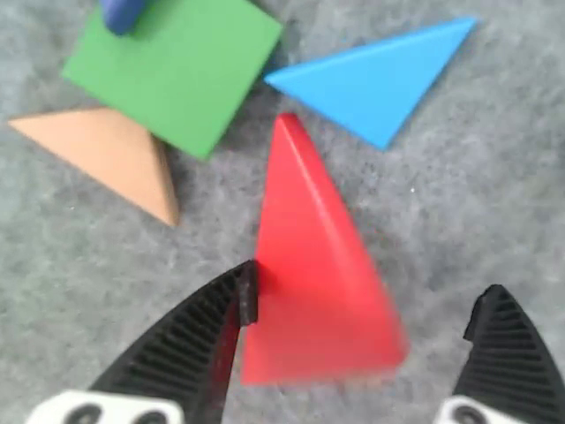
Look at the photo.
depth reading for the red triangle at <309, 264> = 10.6 centimeters.
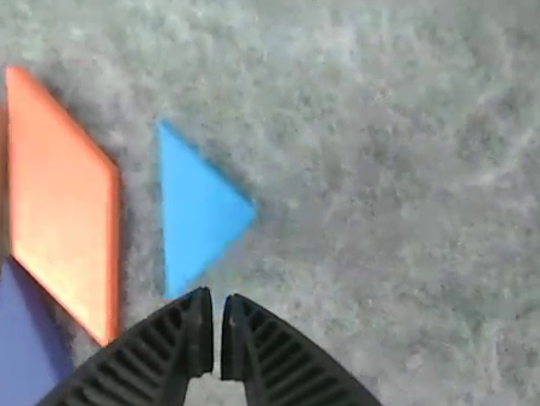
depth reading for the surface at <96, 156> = 13.6 centimeters.
